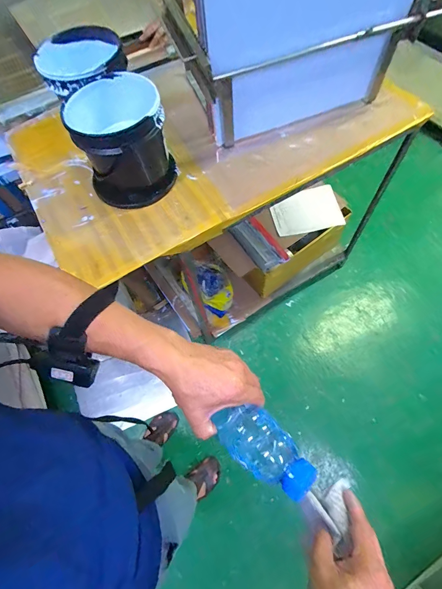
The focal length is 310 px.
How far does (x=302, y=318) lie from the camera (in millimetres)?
1524

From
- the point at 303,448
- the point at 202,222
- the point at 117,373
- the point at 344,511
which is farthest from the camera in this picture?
the point at 117,373

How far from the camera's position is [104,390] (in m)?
1.360

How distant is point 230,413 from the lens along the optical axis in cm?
37.2

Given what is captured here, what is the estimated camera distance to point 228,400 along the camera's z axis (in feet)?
1.124

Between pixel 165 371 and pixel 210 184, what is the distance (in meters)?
0.563

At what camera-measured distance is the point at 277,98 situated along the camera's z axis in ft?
2.496

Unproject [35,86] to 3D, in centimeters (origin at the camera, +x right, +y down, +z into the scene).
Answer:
(-59.1, -66.2, 100.7)

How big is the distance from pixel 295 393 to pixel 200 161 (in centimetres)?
103.6

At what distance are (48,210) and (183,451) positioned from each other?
0.994 meters

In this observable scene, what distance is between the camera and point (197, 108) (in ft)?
3.134

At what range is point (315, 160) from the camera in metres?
0.827

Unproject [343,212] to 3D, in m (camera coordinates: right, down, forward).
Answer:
(0.531, -0.353, 1.327)

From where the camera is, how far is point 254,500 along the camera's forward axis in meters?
1.165

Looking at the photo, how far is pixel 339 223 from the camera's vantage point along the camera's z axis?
129.7cm

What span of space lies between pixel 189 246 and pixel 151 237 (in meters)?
0.091

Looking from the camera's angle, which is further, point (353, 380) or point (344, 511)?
point (353, 380)

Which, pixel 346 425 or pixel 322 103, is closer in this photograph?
pixel 322 103

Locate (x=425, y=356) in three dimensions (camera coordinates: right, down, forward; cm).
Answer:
(101.0, 30.6, 148.5)

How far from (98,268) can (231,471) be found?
1.009 meters

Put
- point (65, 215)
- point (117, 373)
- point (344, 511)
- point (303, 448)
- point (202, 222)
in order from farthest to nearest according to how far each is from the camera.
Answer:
point (117, 373) → point (303, 448) → point (65, 215) → point (202, 222) → point (344, 511)

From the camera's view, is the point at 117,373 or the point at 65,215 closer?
the point at 65,215

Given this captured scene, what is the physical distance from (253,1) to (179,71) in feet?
1.323
